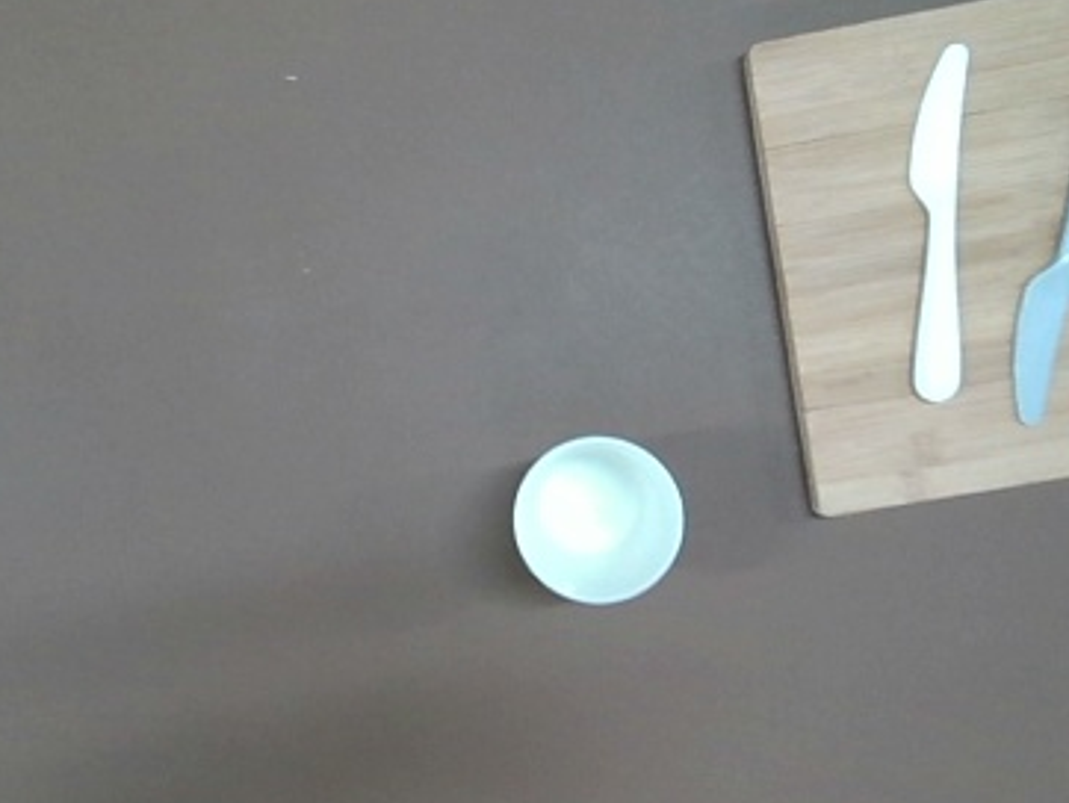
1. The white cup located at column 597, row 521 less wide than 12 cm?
yes
